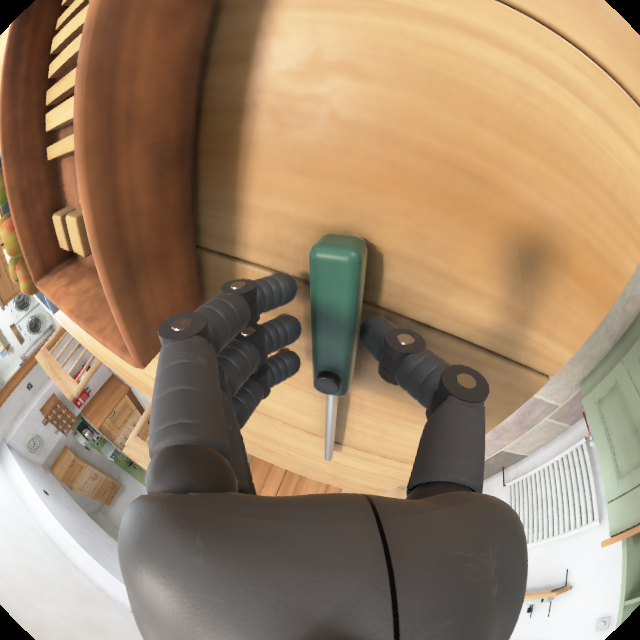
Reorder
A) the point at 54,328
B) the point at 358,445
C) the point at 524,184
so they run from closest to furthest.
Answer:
the point at 524,184, the point at 358,445, the point at 54,328

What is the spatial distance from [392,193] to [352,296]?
0.049m

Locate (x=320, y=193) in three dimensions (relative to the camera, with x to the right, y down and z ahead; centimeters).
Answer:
(0.0, -5.8, 10.9)

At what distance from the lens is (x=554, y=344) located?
0.364ft

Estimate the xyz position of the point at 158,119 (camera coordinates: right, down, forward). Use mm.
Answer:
(-72, -89, 74)

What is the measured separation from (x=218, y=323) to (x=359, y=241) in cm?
6.8

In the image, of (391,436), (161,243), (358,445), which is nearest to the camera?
(161,243)

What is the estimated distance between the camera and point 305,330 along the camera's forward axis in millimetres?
164

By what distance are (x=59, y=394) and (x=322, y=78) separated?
13.623ft

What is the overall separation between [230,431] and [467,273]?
12.1 centimetres

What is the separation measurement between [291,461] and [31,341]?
661.0 cm

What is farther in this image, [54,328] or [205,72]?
[54,328]

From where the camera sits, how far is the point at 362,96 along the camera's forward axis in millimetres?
77

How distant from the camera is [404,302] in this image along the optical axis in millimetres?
131

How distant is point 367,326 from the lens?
12.6 cm

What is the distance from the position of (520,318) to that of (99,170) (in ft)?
0.683

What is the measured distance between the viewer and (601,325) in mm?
676

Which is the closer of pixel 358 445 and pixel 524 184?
pixel 524 184

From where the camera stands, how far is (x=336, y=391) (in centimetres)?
14.4

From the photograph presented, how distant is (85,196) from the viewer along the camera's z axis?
6.1 cm

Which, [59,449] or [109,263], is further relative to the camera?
[59,449]

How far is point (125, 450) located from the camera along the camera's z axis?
0.571 meters

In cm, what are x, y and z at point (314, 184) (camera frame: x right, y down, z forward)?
(-0.3, -6.2, 10.7)
